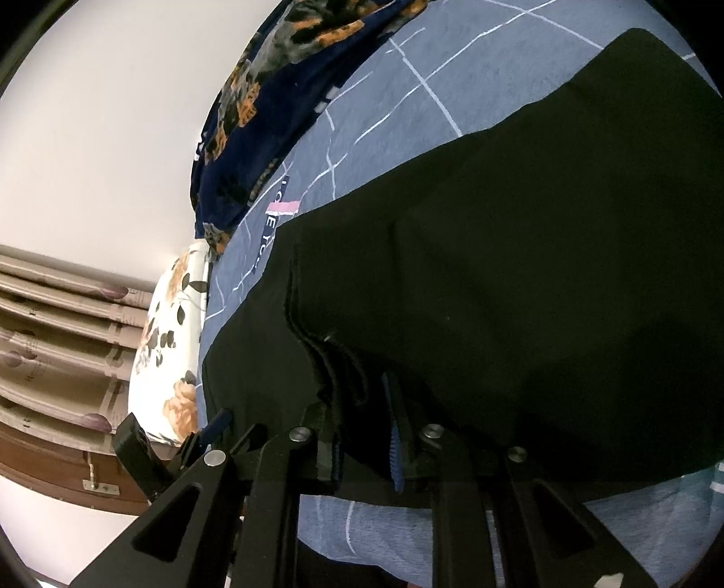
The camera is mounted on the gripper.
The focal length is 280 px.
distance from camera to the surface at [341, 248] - 6 in
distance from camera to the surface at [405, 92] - 8 in
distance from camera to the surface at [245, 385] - 11 in
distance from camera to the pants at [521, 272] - 4 in
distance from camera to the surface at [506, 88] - 5 in
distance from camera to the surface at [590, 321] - 3 in
